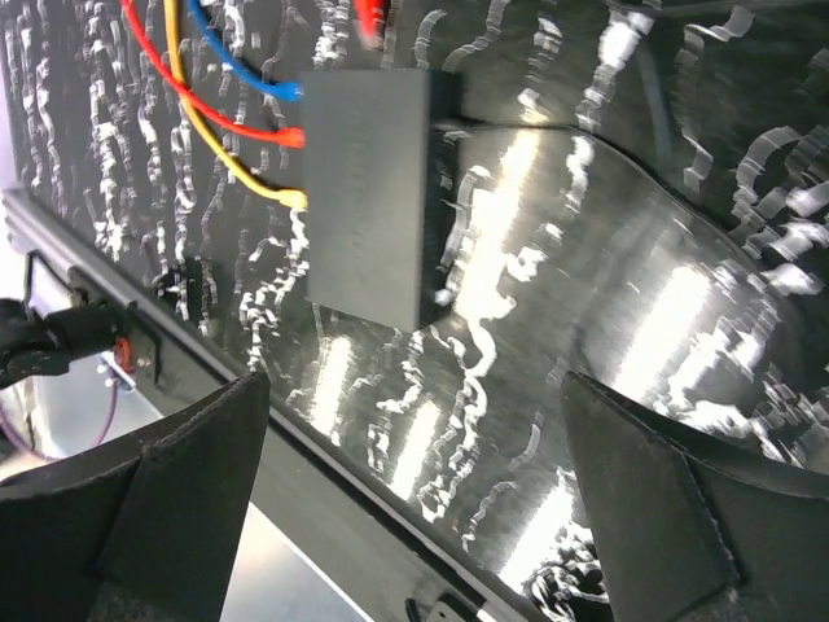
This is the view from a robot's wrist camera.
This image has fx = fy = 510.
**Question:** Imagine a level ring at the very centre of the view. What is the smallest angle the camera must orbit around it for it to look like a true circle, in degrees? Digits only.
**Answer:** 39

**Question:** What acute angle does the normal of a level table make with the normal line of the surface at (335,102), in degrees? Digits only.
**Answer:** 4

